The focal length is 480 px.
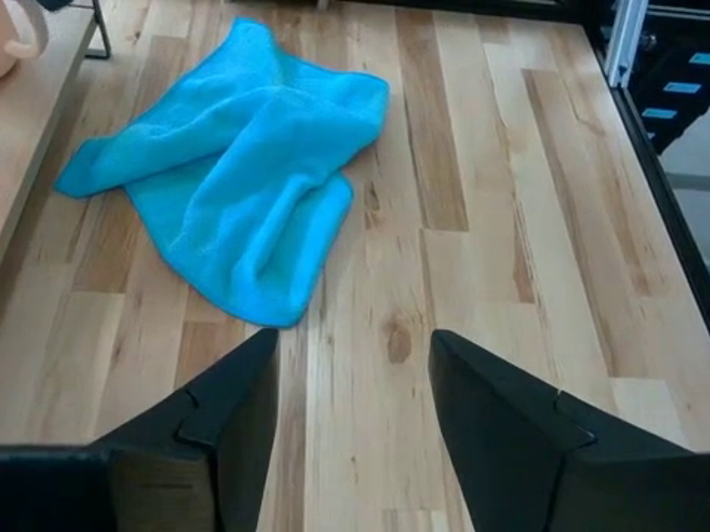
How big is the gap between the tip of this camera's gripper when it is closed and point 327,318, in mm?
244

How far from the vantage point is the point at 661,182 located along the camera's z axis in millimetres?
478

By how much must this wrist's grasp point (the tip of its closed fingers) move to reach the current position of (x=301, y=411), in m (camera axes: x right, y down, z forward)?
(-0.038, 0.076, 0.205)

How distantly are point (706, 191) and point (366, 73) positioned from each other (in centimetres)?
146.6

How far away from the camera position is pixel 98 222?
0.358 metres

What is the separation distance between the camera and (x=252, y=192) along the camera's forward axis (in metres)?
0.377

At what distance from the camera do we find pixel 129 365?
1.015ft

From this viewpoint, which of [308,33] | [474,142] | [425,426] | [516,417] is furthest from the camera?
[308,33]

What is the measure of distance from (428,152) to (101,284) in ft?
0.988

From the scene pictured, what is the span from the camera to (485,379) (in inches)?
3.13

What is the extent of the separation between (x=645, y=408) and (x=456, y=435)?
33.5 cm

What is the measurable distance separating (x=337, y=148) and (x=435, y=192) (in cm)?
9.4

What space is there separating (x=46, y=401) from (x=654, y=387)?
0.425 metres

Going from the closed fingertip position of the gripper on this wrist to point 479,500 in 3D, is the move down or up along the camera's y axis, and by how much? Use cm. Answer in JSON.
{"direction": "down", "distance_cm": 2.0}

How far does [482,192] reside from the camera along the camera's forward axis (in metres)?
0.437

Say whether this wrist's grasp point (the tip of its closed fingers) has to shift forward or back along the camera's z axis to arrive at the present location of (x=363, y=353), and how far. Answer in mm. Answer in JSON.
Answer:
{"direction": "forward", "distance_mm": 233}

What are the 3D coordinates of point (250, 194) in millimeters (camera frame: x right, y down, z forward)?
(-83, -57, 377)

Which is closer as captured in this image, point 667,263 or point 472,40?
point 667,263

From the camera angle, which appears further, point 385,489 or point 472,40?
point 472,40

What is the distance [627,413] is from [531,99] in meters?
0.321

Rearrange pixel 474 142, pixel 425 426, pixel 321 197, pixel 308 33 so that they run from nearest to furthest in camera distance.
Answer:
pixel 425 426 → pixel 321 197 → pixel 474 142 → pixel 308 33

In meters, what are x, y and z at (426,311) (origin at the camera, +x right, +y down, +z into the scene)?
(0.054, 0.034, 0.368)

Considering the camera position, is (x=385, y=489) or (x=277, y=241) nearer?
(x=385, y=489)

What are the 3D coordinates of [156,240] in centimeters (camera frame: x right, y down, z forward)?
(-15.2, -2.0, 35.4)

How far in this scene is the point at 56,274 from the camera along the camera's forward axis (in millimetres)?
331

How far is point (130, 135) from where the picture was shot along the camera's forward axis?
0.378m

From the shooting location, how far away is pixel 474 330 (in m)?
0.367
